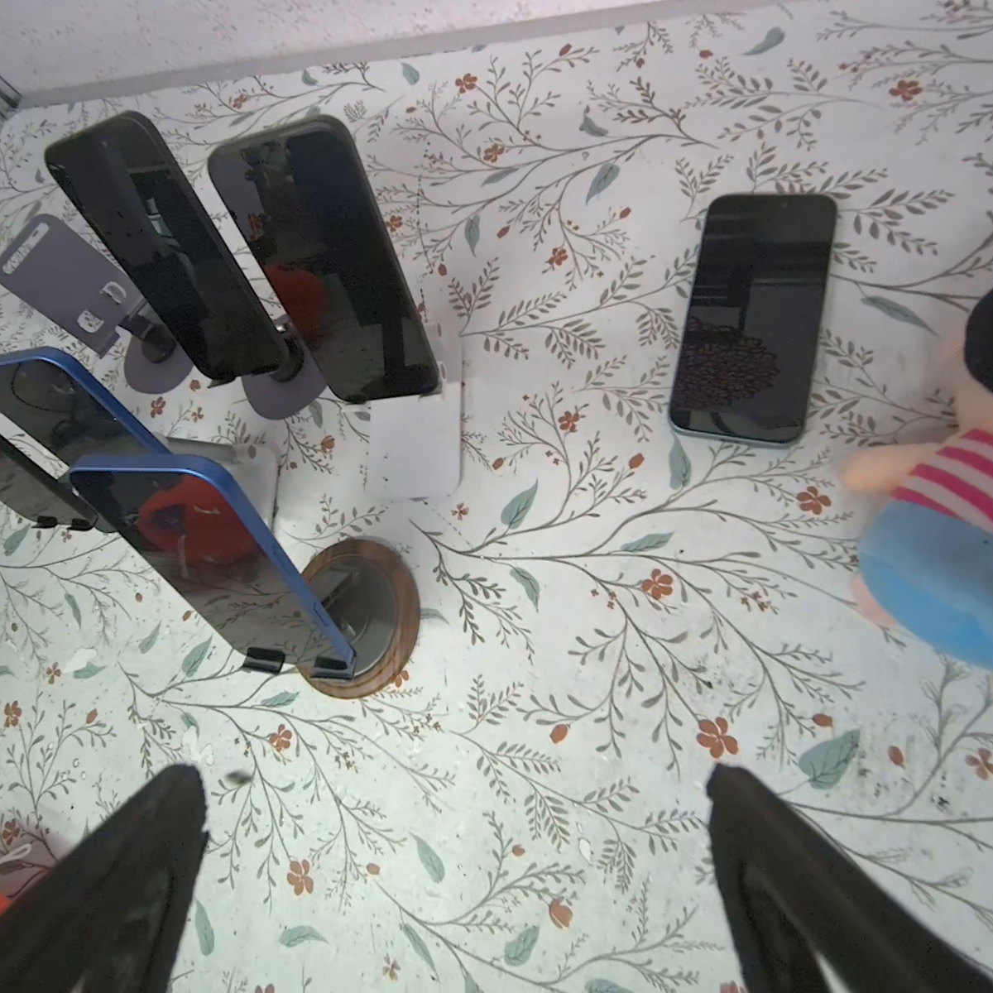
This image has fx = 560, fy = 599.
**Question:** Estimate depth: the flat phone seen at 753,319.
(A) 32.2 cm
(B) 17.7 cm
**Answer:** (A) 32.2 cm

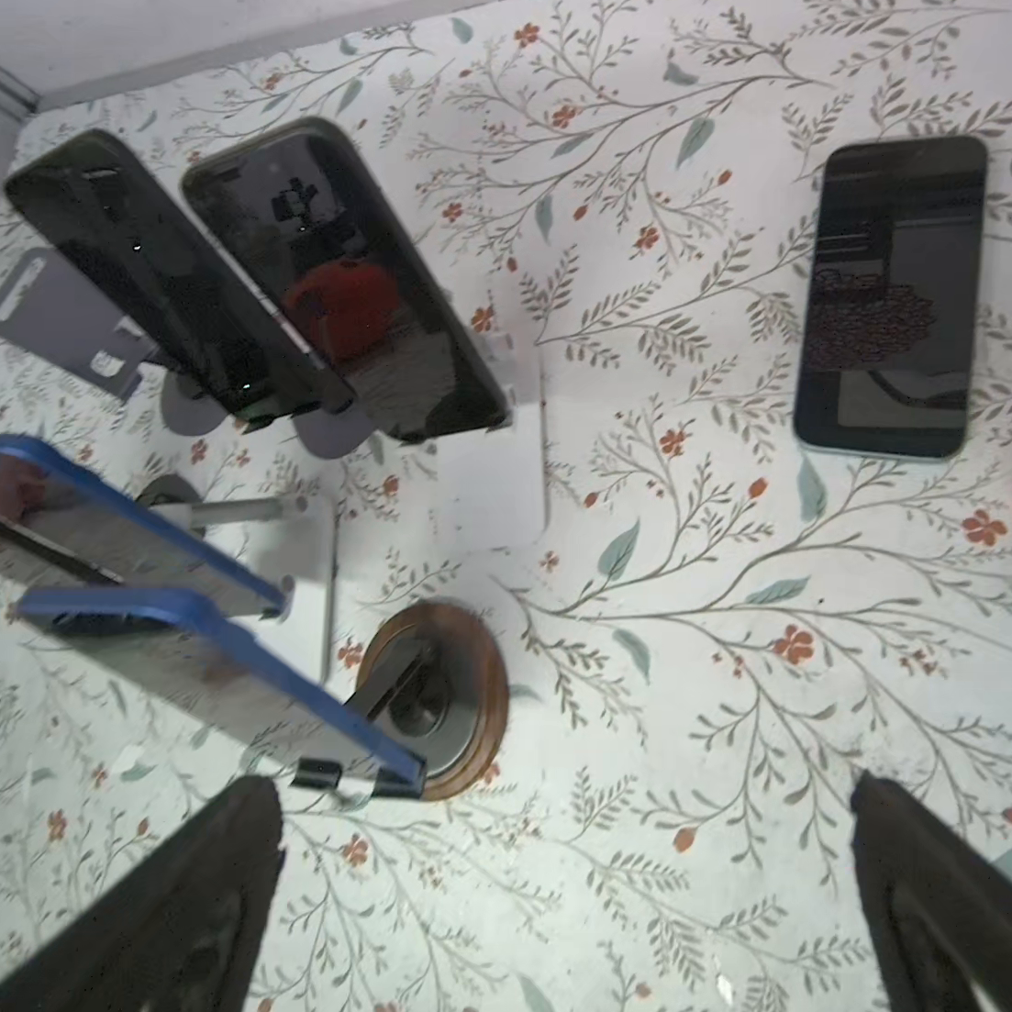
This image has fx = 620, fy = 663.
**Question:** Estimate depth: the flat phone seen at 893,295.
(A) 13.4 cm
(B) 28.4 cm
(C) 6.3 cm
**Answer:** (B) 28.4 cm

